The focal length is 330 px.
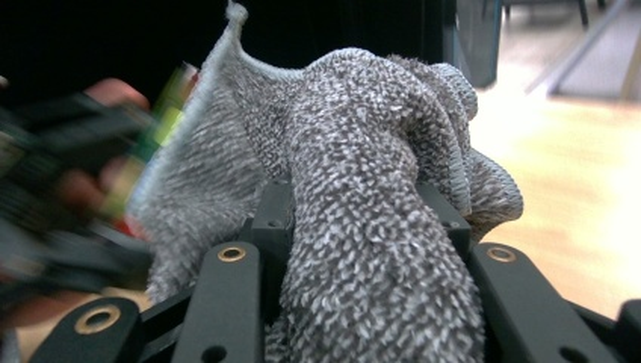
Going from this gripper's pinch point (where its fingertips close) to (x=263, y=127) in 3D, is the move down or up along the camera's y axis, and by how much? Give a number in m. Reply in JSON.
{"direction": "up", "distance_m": 0.026}

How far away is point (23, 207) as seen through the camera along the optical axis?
0.468ft

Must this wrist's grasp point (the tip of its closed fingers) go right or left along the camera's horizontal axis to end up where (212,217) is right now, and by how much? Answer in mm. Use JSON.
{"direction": "left", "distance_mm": 43}

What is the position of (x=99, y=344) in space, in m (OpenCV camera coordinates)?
(-0.036, 0.026, 0.053)

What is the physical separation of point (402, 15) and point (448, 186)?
1351mm

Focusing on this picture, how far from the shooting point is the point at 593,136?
346 mm

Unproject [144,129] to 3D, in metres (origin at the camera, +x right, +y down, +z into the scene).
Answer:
(-0.087, -0.026, 0.162)

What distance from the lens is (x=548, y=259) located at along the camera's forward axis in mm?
240

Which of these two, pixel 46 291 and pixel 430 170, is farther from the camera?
pixel 46 291

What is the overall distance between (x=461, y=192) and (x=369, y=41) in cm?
137.5

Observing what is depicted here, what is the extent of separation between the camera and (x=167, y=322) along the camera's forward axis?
0.07 m

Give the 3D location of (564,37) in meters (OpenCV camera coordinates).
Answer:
(1.758, -1.035, 2.340)

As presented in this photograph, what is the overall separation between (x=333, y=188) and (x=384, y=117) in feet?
0.09

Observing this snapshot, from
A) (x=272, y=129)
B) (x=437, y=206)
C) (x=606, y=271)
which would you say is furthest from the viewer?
(x=606, y=271)

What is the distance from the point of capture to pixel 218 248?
0.245 ft

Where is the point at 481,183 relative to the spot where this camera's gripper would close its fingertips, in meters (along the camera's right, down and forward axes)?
(0.051, -0.006, 0.008)

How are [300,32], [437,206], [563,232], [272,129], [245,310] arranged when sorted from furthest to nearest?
[300,32] > [563,232] > [272,129] > [437,206] > [245,310]

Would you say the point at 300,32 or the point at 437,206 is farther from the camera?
the point at 300,32

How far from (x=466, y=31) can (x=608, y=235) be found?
165.2cm

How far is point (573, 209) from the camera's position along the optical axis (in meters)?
0.27

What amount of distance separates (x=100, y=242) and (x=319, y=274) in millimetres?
91

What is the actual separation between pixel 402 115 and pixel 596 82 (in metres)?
1.88

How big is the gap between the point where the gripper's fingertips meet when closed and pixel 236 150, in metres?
0.04

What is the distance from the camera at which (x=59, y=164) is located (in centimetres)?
15.3

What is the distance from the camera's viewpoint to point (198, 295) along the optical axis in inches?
2.41

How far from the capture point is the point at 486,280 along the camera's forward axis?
0.217ft
